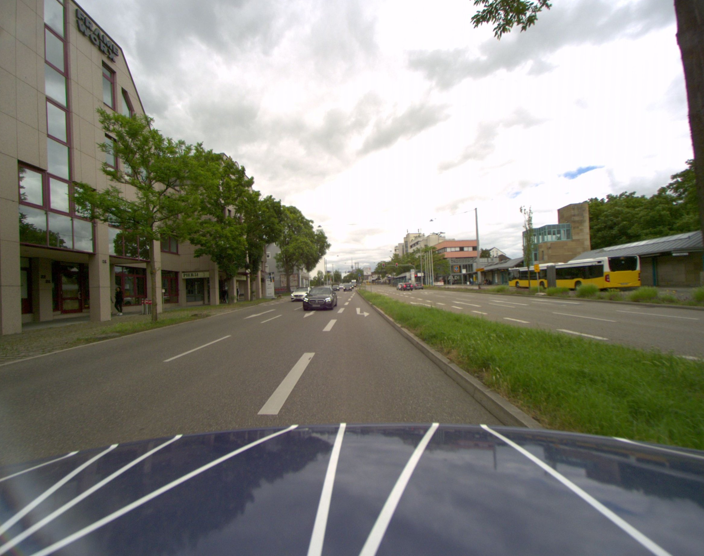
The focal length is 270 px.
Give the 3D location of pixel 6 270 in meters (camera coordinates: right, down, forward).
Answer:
(-12.86, -0.28, 9.72)

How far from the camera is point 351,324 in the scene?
1127cm

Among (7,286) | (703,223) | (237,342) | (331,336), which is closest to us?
(703,223)

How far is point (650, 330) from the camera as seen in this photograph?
880 centimetres

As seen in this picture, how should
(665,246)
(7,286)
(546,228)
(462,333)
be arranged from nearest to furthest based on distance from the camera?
1. (462,333)
2. (7,286)
3. (665,246)
4. (546,228)

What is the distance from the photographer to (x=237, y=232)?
20032 mm

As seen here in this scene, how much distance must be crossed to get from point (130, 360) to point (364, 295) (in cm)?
2635

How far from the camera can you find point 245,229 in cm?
2088

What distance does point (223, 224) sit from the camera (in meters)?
22.2

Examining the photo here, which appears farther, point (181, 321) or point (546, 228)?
point (546, 228)

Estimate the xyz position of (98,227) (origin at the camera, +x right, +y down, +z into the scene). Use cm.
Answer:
(-1288, -256, 1349)

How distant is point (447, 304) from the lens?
64.8 feet

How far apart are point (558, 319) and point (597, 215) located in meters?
62.3

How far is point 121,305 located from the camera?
53.0 ft

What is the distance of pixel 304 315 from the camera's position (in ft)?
48.8

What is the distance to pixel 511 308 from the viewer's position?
16.3 meters

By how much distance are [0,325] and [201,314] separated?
8068 mm

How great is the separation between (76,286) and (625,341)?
25253mm

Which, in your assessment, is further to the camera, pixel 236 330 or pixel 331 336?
pixel 236 330

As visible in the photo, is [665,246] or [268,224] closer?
[268,224]

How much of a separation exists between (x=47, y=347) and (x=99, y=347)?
1.89m

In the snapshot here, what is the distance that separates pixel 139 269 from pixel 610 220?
70313 millimetres

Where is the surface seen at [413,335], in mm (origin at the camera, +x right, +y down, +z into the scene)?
(1715, 1656, 7867)
